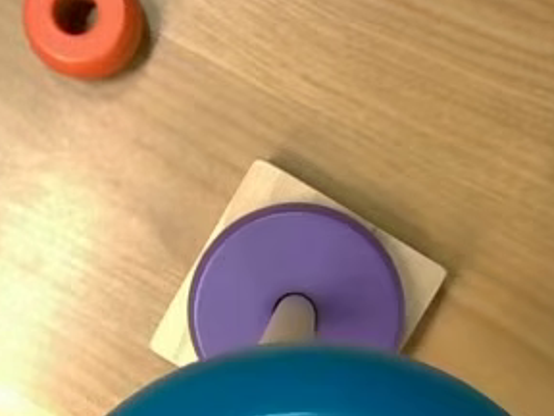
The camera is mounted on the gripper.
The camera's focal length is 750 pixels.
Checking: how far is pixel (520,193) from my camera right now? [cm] 29.6
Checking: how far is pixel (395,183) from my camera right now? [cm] 29.9
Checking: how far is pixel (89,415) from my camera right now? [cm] 30.2
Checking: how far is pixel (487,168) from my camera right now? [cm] 29.7
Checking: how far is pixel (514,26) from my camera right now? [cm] 29.8
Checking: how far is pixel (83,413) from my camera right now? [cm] 30.2
